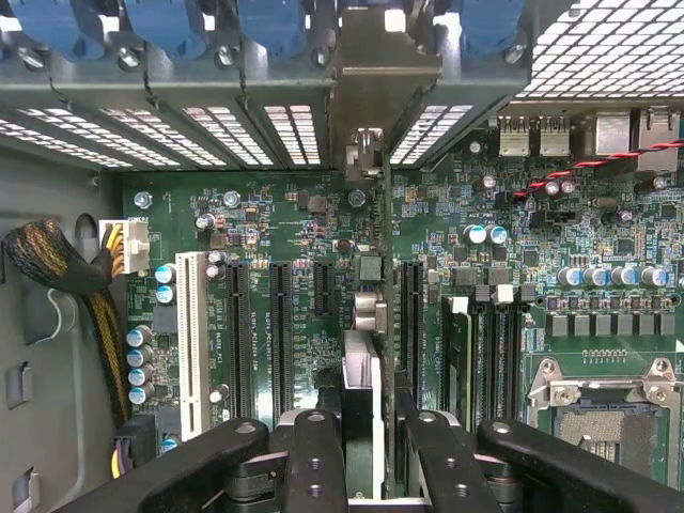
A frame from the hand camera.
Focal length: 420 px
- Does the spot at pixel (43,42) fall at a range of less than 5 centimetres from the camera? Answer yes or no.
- No.
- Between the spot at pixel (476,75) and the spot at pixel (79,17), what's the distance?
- 7.9 centimetres.
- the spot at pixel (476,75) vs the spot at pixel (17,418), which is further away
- The spot at pixel (17,418).
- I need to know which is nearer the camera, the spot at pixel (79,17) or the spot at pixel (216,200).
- The spot at pixel (79,17).
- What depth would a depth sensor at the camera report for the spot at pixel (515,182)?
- 19.8 centimetres.
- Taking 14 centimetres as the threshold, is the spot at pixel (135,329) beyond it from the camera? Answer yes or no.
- Yes.
